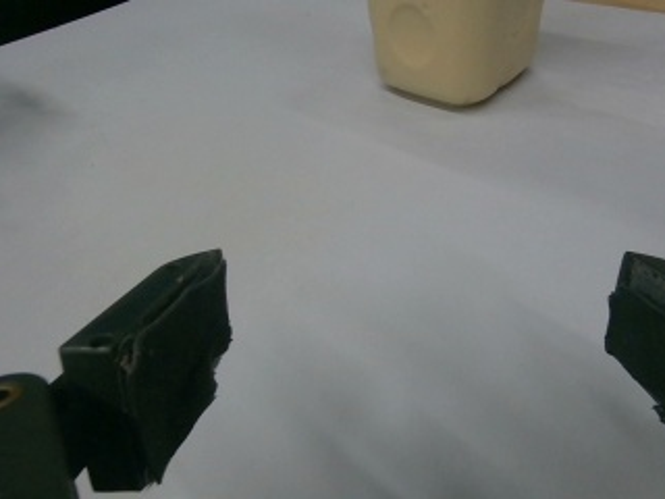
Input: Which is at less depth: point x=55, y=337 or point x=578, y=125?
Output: point x=55, y=337
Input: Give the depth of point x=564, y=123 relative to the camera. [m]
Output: 0.234 meters
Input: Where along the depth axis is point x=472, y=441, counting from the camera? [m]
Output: 0.131 meters
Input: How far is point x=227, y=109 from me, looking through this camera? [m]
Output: 0.313 meters
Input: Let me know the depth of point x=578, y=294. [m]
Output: 0.159 meters
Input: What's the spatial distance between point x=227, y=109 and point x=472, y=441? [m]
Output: 0.262 meters
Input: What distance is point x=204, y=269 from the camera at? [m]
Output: 0.084 meters
